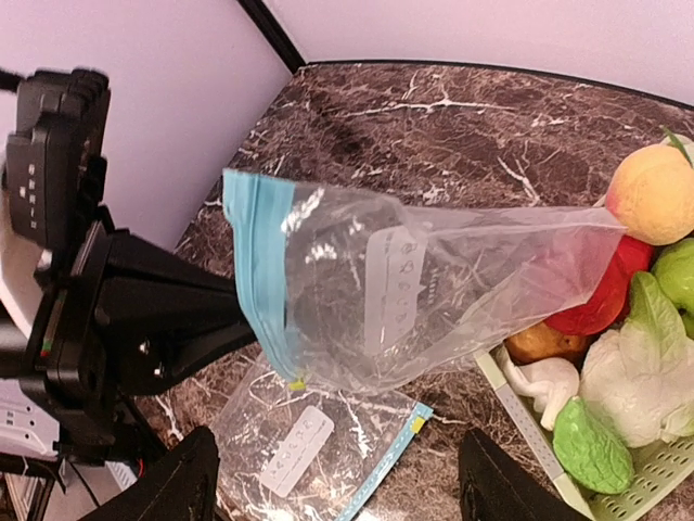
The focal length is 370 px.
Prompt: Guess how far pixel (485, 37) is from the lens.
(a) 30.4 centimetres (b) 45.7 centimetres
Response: b

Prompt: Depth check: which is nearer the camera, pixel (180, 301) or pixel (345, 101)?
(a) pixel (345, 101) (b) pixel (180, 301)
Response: b

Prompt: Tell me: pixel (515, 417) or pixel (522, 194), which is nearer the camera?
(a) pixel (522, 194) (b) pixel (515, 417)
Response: b

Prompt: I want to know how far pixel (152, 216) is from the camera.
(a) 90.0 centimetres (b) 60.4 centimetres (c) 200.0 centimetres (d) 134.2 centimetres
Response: b

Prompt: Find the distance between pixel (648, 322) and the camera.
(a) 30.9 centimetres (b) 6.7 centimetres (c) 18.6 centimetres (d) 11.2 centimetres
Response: c

